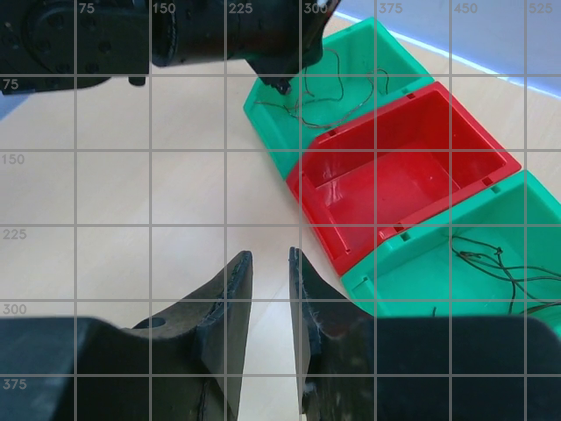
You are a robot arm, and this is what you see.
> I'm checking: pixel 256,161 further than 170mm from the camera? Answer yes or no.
Yes
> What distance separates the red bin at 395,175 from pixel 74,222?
383mm
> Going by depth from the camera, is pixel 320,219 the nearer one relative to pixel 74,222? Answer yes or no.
Yes
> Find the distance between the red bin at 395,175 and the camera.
389mm
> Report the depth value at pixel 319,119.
436mm
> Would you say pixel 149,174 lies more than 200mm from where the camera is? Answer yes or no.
Yes
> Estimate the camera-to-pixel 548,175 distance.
370mm
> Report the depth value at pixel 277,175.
412mm
